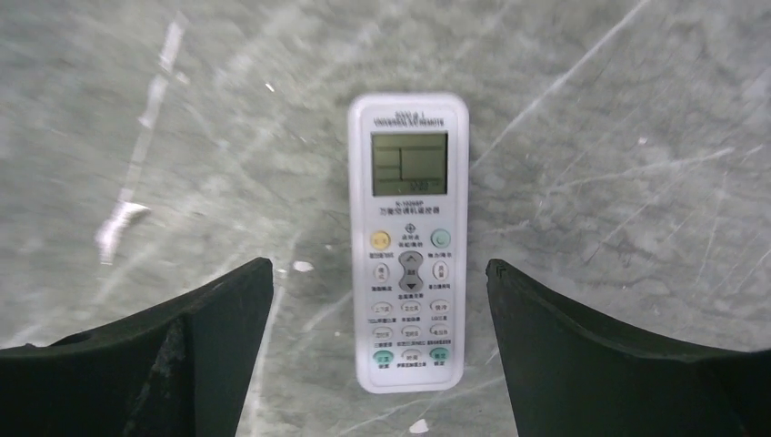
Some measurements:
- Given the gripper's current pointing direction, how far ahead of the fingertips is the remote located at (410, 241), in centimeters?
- 1.8 centimeters
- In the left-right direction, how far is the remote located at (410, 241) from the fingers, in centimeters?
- 1.3 centimeters right
